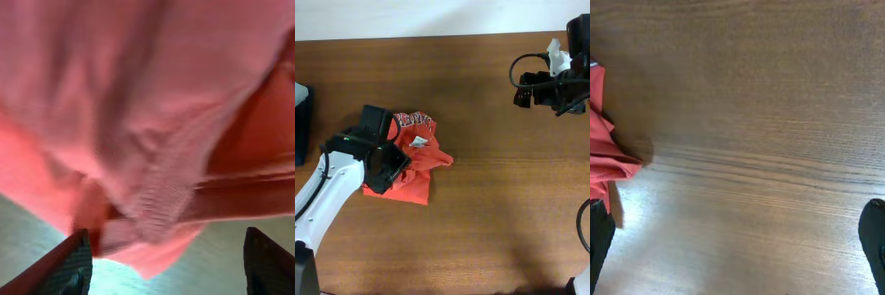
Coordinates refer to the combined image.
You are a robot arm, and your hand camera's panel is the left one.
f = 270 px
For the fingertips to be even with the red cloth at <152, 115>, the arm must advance 22 mm.
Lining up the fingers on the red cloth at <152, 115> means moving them 5 mm to the left and 40 mm up.
